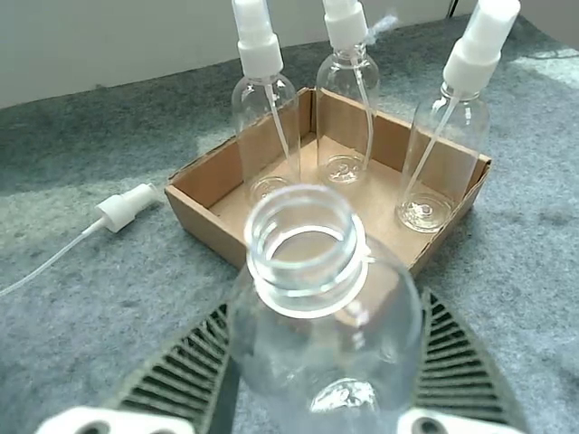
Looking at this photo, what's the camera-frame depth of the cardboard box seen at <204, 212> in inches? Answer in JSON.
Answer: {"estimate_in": 9.7}
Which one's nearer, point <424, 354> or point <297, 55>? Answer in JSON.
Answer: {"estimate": "point <424, 354>"}
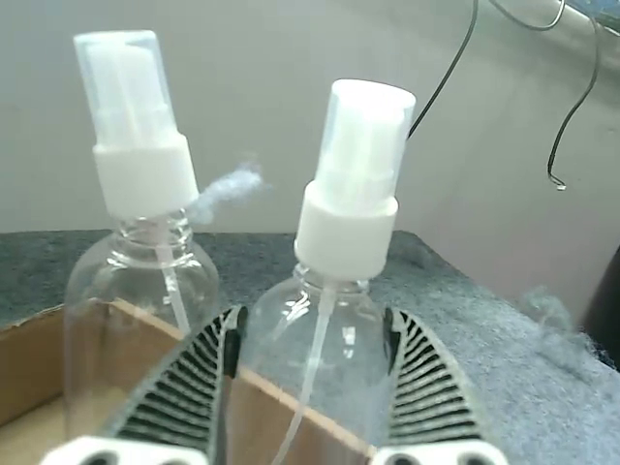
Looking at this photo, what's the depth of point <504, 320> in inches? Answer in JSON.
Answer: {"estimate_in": 13.8}
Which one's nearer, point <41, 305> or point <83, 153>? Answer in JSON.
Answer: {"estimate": "point <41, 305>"}
